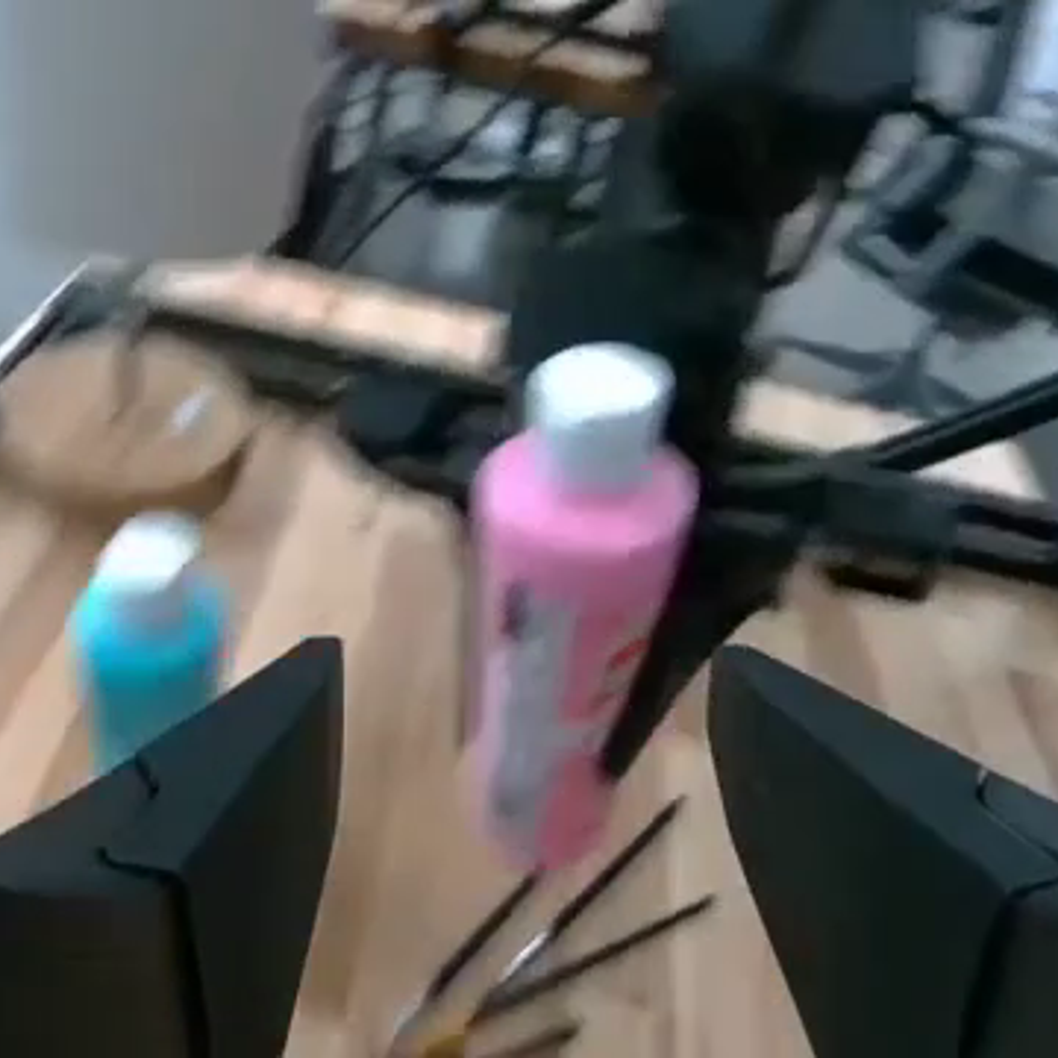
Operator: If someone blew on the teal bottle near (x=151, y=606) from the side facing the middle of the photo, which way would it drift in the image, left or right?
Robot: Left
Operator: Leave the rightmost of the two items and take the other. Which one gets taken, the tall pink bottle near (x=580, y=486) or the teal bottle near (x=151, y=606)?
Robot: The teal bottle
